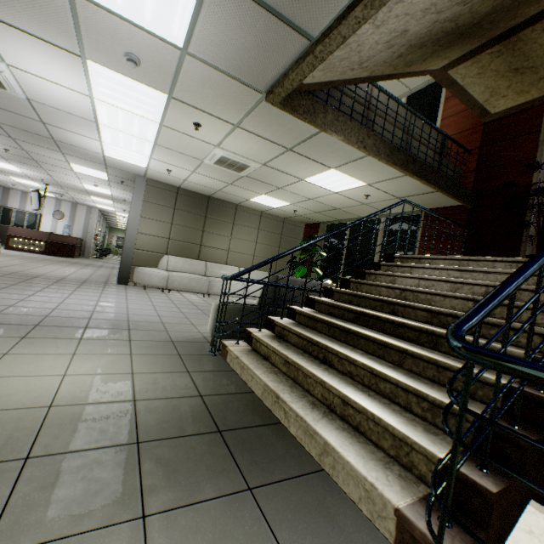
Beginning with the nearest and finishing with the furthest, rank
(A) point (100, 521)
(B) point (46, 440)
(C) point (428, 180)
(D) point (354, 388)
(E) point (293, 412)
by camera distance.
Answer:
1. (A) point (100, 521)
2. (B) point (46, 440)
3. (E) point (293, 412)
4. (D) point (354, 388)
5. (C) point (428, 180)

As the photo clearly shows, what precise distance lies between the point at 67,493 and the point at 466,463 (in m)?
1.86

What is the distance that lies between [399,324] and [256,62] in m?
3.08

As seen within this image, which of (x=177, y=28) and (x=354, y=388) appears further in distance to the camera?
(x=177, y=28)

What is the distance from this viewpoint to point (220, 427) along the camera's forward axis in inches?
73.8

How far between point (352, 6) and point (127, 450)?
3.43 meters

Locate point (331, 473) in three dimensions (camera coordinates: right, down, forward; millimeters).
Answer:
(346, 1183, 1594)

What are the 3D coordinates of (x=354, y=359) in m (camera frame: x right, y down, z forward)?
(0.69, 0.73, 2.26)

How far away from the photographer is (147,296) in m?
6.83

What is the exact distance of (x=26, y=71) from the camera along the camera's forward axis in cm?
382

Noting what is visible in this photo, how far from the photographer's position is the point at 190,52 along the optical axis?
291 cm

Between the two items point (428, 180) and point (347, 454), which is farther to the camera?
point (428, 180)

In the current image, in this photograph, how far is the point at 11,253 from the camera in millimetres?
11742

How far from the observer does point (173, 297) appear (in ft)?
24.4

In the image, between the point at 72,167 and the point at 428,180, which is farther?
the point at 72,167

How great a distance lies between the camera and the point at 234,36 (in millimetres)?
2621

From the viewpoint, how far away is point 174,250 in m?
8.73

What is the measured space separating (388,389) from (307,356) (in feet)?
2.87

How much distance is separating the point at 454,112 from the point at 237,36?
6.18 meters

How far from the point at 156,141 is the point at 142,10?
3.13 m

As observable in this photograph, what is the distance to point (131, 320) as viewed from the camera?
4.24 meters

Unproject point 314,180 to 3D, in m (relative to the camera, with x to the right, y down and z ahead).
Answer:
(0.93, -2.03, 6.04)

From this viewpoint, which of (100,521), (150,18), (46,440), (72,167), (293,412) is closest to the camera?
(100,521)
